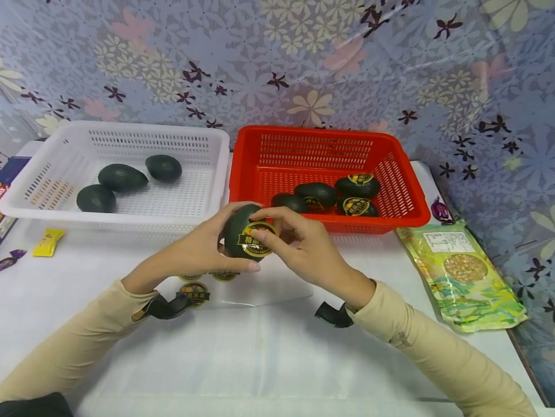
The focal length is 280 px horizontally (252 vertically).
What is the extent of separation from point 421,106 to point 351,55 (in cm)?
22.0

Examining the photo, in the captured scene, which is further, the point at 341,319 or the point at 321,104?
the point at 321,104

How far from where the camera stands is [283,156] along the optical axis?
741 mm

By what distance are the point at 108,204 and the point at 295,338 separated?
0.426 metres

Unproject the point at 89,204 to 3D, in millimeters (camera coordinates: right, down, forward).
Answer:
(-344, -9, 496)

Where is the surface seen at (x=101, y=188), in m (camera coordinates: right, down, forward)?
(-0.339, -0.042, 0.521)

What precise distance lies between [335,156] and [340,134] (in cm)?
11.2

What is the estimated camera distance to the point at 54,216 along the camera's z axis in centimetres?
51.2

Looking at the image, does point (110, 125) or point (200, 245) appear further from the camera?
point (110, 125)

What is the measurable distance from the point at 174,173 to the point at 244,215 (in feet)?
0.965

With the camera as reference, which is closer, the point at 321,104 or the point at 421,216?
the point at 421,216

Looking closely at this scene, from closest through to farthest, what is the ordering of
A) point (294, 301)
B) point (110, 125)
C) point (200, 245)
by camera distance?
point (200, 245), point (294, 301), point (110, 125)

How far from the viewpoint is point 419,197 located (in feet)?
1.709

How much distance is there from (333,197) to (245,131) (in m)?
0.239

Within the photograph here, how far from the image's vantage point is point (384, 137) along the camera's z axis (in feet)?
2.040

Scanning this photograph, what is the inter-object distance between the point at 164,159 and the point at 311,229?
39.2cm

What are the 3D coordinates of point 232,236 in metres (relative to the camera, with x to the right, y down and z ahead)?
(-0.060, 0.041, 0.365)

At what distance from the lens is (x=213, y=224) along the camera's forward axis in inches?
14.22

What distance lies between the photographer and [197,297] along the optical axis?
0.459m

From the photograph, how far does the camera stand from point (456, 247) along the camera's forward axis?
1.739 ft

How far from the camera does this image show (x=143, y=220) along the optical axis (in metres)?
0.534

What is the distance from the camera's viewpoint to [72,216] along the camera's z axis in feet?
1.695

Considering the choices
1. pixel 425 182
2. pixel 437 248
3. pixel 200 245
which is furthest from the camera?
pixel 425 182
